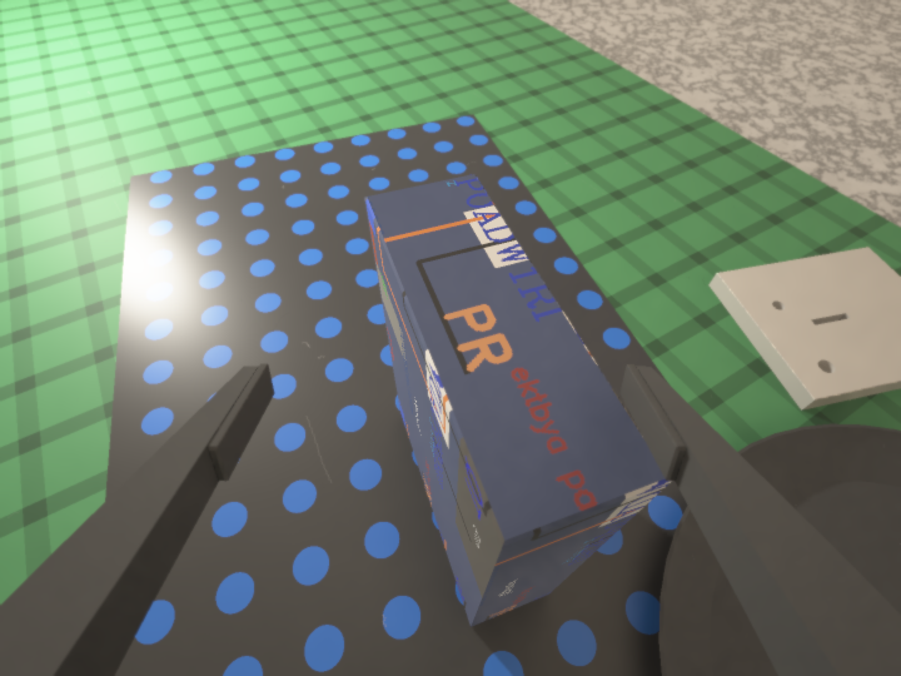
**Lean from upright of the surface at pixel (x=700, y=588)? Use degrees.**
approx. 64°

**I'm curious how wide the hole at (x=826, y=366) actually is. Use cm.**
approx. 1.0 cm

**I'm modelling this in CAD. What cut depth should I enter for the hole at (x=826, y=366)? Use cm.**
approx. 0.5 cm

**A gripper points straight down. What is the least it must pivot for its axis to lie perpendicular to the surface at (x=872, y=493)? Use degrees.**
approx. 0°

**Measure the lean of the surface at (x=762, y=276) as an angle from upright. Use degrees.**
approx. 90°

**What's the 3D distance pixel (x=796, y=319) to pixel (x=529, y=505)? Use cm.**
approx. 30.7 cm

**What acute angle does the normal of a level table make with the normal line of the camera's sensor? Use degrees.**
approx. 36°

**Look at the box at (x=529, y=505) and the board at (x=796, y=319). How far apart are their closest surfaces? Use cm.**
approx. 19.1 cm

